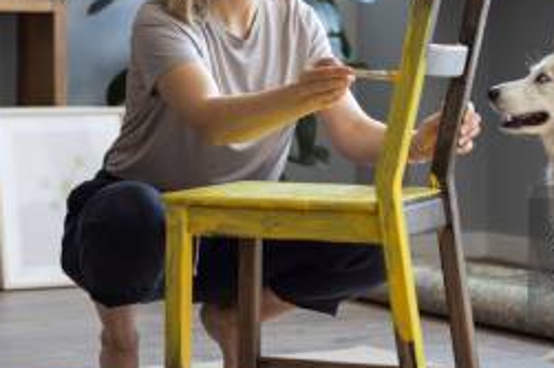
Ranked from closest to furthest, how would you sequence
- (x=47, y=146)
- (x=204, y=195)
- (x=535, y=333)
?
(x=204, y=195) → (x=535, y=333) → (x=47, y=146)

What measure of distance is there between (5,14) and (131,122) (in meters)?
2.30

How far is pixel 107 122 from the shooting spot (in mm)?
5076

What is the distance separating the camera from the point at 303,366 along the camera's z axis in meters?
3.04

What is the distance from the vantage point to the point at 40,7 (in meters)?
4.96

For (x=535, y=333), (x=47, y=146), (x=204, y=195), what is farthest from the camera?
(x=47, y=146)

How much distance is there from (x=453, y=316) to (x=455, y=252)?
0.34 ft

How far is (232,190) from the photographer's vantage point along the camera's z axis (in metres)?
2.71

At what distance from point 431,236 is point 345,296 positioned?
246cm

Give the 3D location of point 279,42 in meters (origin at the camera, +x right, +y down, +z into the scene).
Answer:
(0.00, -0.24, 3.03)

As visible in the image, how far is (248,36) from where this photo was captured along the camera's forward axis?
9.84 ft

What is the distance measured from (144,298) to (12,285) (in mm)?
2008

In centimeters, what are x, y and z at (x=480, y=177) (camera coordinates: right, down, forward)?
(64, -2, 568)

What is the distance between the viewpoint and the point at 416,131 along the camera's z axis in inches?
116

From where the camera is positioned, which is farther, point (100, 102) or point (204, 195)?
point (100, 102)

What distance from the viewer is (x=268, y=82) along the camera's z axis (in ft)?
9.86

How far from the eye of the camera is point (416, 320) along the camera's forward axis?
261cm

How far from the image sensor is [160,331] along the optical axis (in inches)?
164

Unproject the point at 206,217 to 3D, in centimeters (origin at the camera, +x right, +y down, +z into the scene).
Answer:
(-10, 5, 268)

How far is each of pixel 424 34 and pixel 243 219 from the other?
0.38 m

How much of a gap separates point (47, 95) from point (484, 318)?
1.52 metres

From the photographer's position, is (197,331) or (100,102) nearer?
(197,331)

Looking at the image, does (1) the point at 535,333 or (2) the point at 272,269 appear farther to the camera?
(1) the point at 535,333
